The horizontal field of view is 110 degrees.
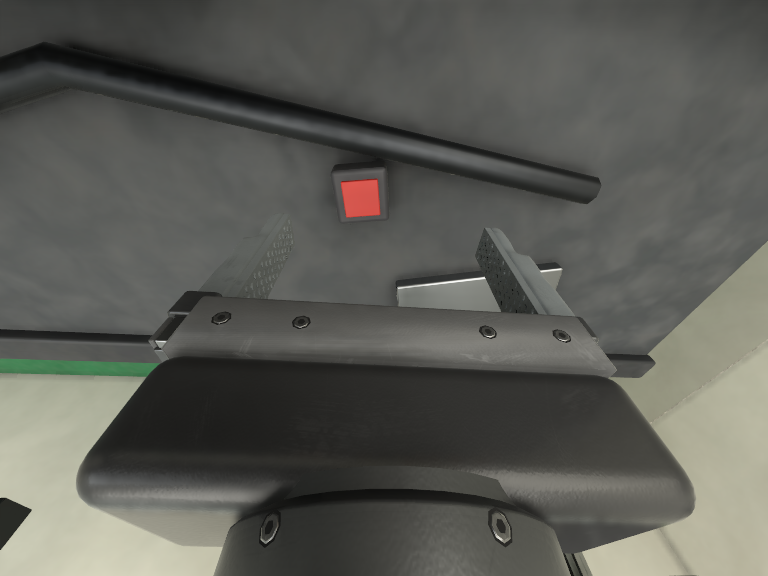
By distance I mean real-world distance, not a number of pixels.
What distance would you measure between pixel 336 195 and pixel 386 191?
1.61 inches

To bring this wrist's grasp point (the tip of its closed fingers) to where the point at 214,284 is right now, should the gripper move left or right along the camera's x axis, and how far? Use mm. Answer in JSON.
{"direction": "left", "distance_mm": 65}

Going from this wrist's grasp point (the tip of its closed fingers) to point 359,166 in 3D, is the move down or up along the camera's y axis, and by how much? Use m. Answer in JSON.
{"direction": "up", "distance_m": 0.065}

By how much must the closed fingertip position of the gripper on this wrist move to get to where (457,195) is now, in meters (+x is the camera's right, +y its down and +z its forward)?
(0.066, -0.055, 0.090)

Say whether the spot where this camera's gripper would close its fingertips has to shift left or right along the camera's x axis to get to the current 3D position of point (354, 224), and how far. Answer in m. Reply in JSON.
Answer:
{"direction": "left", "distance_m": 0.031}

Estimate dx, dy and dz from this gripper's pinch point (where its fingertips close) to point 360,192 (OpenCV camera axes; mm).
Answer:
(-21, -45, 55)

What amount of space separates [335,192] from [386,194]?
41 mm

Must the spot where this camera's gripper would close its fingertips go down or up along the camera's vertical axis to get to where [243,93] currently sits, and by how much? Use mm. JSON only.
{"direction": "up", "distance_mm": 102}

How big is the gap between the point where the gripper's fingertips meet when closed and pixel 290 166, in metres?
0.13

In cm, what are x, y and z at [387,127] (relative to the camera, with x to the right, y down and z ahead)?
(0.3, -12.0, 20.2)

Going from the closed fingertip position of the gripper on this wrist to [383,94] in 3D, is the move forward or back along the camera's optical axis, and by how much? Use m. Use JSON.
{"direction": "forward", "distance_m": 0.041}

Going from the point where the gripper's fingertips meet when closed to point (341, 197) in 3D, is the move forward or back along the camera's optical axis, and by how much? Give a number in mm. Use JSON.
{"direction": "forward", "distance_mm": 60}

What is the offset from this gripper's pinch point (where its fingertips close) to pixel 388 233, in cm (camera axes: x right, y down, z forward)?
(0.2, -2.4, 11.0)

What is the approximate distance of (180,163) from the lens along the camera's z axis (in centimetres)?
22.4

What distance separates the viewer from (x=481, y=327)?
75 mm

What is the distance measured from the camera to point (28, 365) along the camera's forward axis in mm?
1630

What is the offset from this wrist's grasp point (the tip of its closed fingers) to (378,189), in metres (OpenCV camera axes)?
(-0.006, -0.048, 0.055)

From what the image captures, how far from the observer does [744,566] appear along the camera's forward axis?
3.580 ft

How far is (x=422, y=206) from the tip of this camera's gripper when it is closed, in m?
0.11

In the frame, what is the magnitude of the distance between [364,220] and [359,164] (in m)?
0.04
